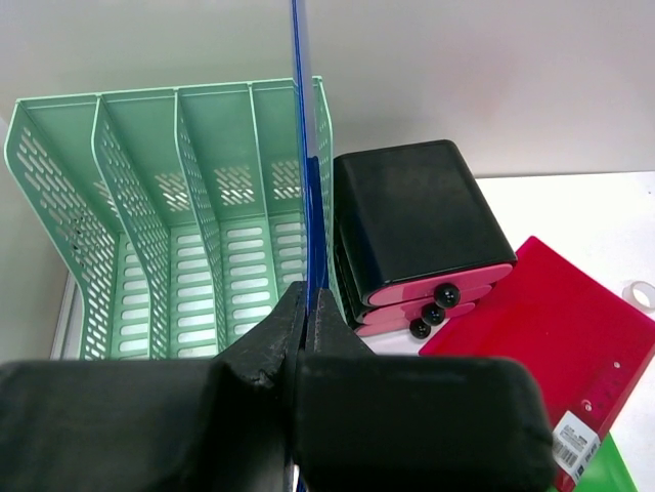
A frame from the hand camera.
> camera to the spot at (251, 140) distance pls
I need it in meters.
Roughly 0.52 meters.
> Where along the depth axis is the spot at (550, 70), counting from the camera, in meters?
0.56 meters.
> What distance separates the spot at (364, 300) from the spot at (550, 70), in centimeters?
roughly 42 centimeters
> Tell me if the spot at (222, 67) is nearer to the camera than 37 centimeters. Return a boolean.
false
